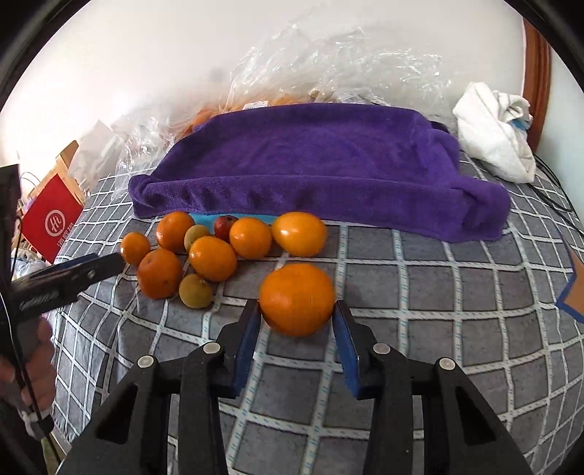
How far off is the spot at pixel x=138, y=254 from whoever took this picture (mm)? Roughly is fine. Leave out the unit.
175

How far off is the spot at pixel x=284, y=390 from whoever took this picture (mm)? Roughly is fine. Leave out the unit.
108

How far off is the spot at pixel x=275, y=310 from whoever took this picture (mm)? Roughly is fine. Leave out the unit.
104

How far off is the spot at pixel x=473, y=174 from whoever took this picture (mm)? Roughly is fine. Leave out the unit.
195

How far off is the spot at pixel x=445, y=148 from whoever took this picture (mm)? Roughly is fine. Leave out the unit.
182

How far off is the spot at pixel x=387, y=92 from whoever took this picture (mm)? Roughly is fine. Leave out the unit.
304

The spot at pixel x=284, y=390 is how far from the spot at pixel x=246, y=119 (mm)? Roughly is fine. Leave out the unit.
362

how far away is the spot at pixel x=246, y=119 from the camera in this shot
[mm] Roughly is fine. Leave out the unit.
314

